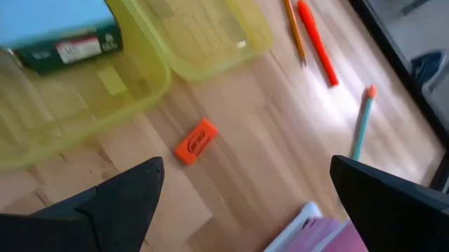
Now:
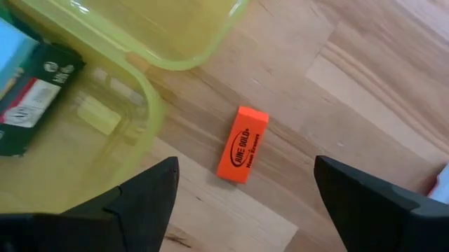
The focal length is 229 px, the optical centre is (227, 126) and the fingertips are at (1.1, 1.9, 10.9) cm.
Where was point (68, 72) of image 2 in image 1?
[113, 47]
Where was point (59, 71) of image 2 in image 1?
[109, 43]
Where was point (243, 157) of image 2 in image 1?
[196, 148]
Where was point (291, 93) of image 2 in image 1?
[235, 125]
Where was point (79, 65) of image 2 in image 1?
[120, 48]
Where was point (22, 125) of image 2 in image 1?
[62, 58]
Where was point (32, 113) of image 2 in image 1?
[74, 55]
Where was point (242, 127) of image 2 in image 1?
[202, 128]
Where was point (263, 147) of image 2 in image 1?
[208, 150]
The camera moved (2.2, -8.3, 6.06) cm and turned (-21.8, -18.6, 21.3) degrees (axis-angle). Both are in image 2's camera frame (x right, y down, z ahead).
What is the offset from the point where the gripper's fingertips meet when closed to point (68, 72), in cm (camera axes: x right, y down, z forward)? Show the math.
In image 1: (113, 47)
Lens distortion: small
With the camera's turn undone = (113, 47) rotated by (21.8, 18.6, -21.3) degrees = (145, -9)
Shift in y = -9 − 72 = -81 px
Pixels from centre = -9 − 126 = -135 px
Depth = (focal length × move down − pixels from centre × move ahead) / shift = (229 × (-8.3) − (-135) × 6.06) / (-81) = (-1900.7 − (-818.1)) / (-81) = -1082.6 / (-81) = 13.4 cm
Right of the camera ≈ -9.5 cm
Down from the camera ≈ -3.2 cm
Offset = (right, down, depth) − fingertips = (-9.5, -3.2, 13.4) − (1.1, 1.9, 10.9) = (-10.6, -5.1, 2.5) cm
Between the fingers? no
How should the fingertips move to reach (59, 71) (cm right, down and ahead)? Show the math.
In image 1: (109, 43)
Lens distortion: small
With the camera's turn undone = (109, 43) rotated by (21.8, 18.6, -21.3) degrees = (140, -12)
Shift in y = -12 − 71 = -83 px
Pixels from centre = -12 − 126 = -138 px
Depth = (focal length × move down − pixels from centre × move ahead) / shift = (229 × (-8.3) − (-138) × 6.06) / (-83) = (-1900.7 − (-836.28)) / (-83) = -1064.42 / (-83) = 12.8 cm
Right of the camera ≈ -9.6 cm
Down from the camera ≈ -3.2 cm
Offset = (right, down, depth) − fingertips = (-9.6, -3.2, 12.8) − (1.1, 1.9, 10.9) = (-10.7, -5.1, 1.9) cm
Between the fingers? no
